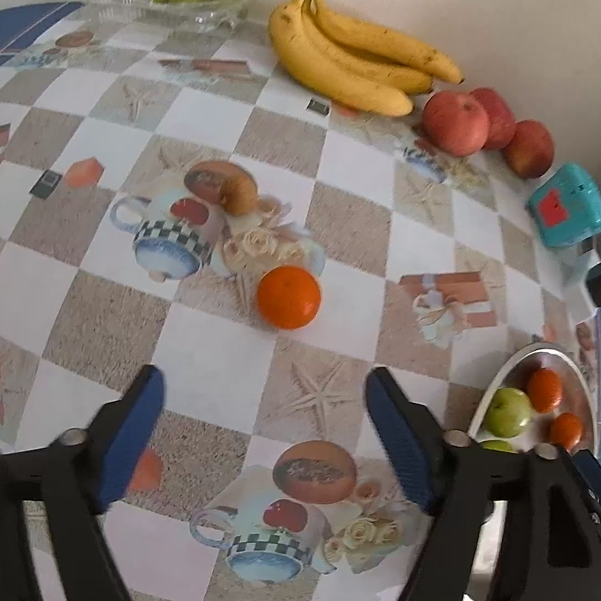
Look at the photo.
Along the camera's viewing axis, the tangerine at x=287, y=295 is 17.9 centimetres out.
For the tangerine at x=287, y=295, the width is 3.6 centimetres.
